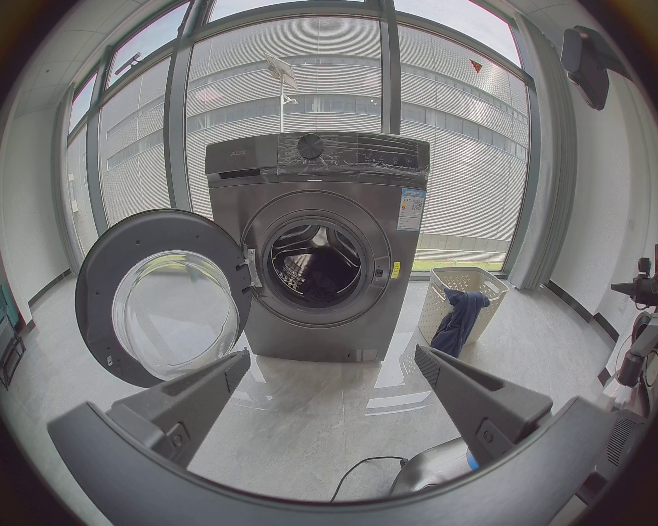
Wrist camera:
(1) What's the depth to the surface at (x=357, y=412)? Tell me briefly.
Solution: The depth is 51.9 centimetres.
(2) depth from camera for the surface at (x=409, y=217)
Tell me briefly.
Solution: Depth: 43.2 centimetres.
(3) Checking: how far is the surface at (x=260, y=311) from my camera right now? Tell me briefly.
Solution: Roughly 58.9 centimetres.
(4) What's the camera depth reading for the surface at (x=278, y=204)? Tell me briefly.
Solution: 43.4 centimetres, roughly.
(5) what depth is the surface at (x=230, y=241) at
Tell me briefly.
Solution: 41.7 centimetres or so.
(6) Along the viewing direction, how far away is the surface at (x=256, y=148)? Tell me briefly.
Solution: About 36.7 centimetres from the camera.
